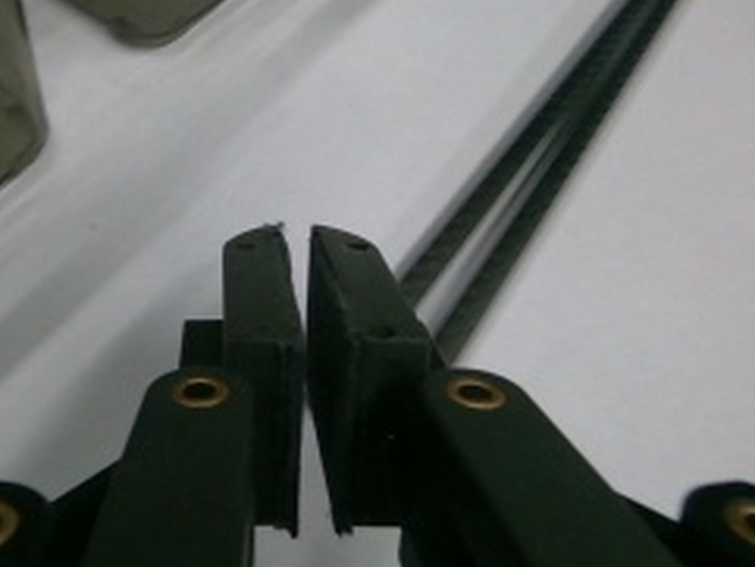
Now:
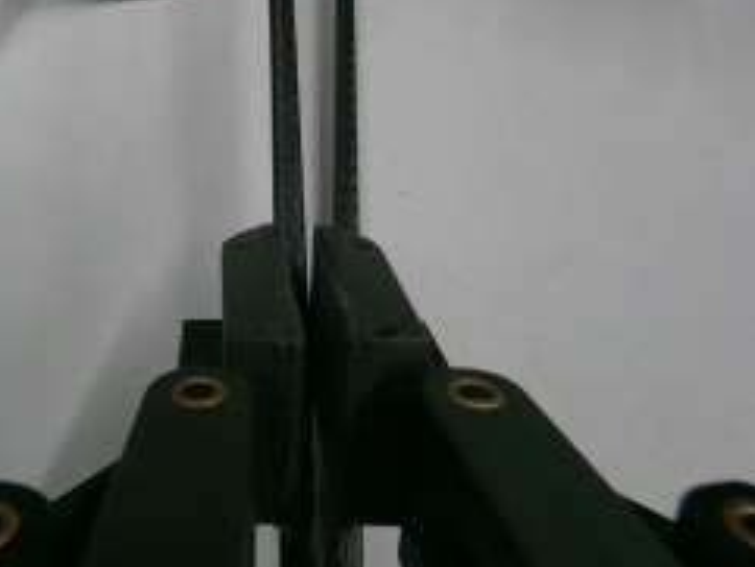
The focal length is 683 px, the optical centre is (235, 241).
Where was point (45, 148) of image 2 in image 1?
[461, 41]
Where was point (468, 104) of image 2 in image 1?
out of view
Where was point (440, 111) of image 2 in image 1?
out of view
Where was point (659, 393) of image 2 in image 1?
out of view
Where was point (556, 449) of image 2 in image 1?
on the gripper
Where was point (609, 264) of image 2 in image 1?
out of view
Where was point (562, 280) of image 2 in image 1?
out of view
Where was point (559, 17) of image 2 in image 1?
out of view
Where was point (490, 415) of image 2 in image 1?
on the gripper
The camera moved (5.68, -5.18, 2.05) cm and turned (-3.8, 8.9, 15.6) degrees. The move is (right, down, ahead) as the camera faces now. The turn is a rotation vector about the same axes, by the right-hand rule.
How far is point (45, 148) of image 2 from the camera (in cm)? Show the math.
Match in image 1: (461, 41)
Lens distortion: small
Corrected for the turn = (461, 41) rotated by (3.8, -8.9, -15.6) degrees = (287, -41)
Parallax in x = 287 - 45 = 242 px
Pixels from centre = 287 - 235 = 52 px
Depth = (focal length * move right - pixels from centre * move ahead) / parallax = (683 * 5.68 - 52 * 2.05) / 242 = (3879.44 - 106.6) / 242 = 3772.84 / 242 = 15.6 cm
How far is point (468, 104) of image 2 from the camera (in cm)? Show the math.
Match in image 1: out of view, so can't triangulate
Depth: about 17.2 cm
